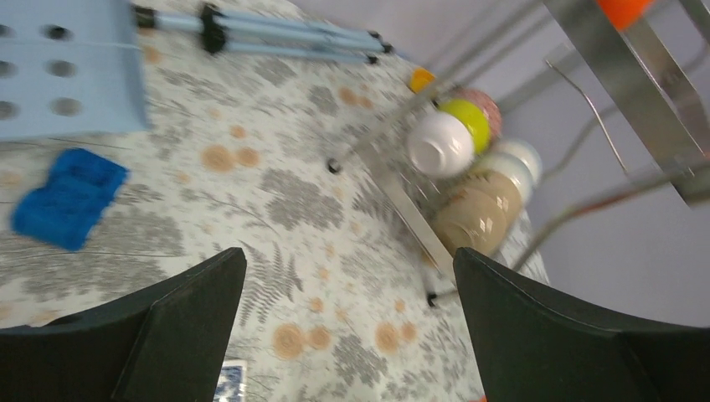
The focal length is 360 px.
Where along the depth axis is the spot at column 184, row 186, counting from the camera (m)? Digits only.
0.412
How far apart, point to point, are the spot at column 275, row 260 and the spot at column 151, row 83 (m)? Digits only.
0.265
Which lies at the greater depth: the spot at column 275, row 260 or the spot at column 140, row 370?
spot at column 275, row 260
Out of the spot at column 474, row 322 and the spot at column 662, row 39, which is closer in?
spot at column 474, row 322
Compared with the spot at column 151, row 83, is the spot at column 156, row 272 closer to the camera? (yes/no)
yes
